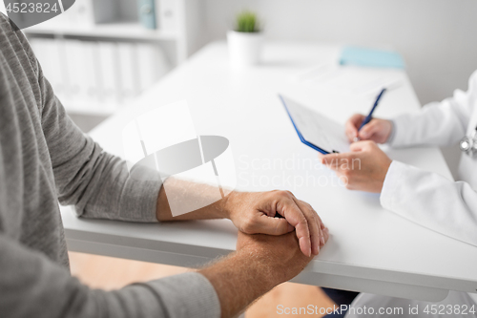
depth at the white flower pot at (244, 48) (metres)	1.82
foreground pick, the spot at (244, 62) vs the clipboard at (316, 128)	clipboard at (316, 128)
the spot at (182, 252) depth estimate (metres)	0.94
